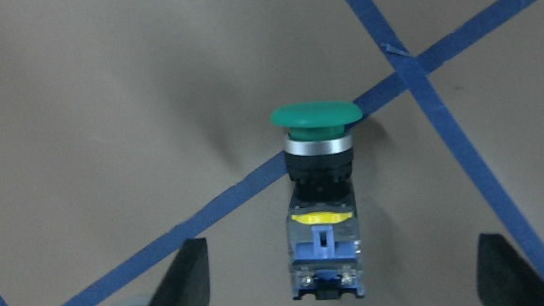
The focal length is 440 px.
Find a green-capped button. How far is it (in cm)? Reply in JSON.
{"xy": [312, 122], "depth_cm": 17.3}
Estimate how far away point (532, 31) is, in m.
0.198
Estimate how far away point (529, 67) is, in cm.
20.0
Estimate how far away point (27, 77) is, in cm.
21.8
